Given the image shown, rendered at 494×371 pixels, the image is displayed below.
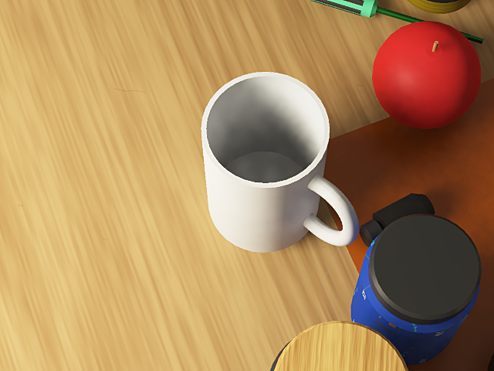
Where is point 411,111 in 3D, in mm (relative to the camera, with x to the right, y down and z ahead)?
(109, -49, 726)

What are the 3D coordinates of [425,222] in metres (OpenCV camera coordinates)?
(0.103, 0.021, 0.630)

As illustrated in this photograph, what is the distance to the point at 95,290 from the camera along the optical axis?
0.73 meters

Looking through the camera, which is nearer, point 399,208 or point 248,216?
point 248,216

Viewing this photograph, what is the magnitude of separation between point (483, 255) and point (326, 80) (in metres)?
0.17

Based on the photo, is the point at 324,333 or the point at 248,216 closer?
the point at 324,333

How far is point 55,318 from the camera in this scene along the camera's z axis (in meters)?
0.72

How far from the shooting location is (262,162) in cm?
75.6

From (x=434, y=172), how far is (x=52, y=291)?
0.27 meters

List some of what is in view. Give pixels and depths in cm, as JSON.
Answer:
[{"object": "jar", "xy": [417, 284], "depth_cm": 61.6}]

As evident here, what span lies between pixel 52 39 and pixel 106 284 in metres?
0.19

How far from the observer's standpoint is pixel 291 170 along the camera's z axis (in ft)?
2.47

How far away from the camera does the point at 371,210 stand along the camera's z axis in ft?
2.45

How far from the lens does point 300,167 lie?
2.477 feet

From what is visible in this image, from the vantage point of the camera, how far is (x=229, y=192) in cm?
65.5

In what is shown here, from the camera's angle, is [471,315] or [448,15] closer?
[471,315]

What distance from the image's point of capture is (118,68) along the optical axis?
0.79 meters

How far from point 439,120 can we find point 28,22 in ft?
1.01
